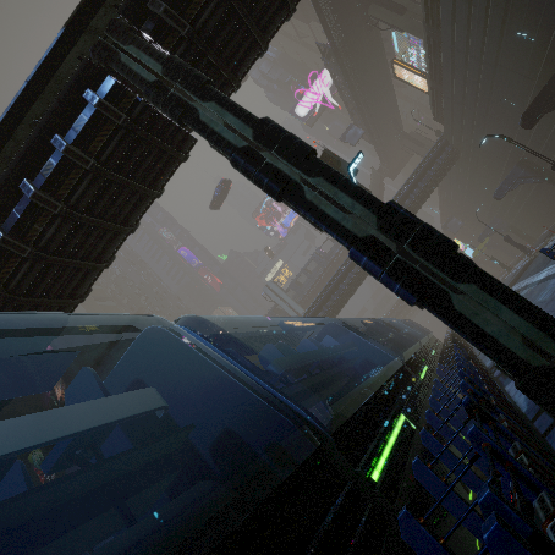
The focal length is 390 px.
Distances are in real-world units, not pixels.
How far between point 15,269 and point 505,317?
10989mm

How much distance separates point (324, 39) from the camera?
71877 mm

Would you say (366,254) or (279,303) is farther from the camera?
(279,303)

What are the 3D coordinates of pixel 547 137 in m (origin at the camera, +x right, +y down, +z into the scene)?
(17.55, -9.08, 23.47)

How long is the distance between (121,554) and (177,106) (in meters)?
7.75

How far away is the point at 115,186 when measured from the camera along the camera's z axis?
10.3m

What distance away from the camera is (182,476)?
4.92 m

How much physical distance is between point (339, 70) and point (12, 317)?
3795 cm

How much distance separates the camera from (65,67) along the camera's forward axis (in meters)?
9.39

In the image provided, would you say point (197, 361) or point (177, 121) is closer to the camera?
point (197, 361)

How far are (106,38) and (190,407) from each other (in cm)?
939

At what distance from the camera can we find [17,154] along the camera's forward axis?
9.69 meters

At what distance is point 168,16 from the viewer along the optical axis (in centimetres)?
861

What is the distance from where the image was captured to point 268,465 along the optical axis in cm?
450

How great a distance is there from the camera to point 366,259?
6.18 metres

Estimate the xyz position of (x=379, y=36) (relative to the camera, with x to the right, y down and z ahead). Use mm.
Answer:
(10215, -24139, 36210)

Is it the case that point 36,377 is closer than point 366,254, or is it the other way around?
point 36,377

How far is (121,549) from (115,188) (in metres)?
9.47

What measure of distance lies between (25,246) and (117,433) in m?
6.72

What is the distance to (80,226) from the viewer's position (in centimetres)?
1048

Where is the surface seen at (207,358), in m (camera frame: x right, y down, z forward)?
(-0.83, 0.96, 4.95)

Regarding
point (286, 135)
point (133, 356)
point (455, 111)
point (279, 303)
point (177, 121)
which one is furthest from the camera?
point (279, 303)

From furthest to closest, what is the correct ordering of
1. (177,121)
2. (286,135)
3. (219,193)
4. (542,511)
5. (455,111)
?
(219,193) → (455,111) → (177,121) → (286,135) → (542,511)
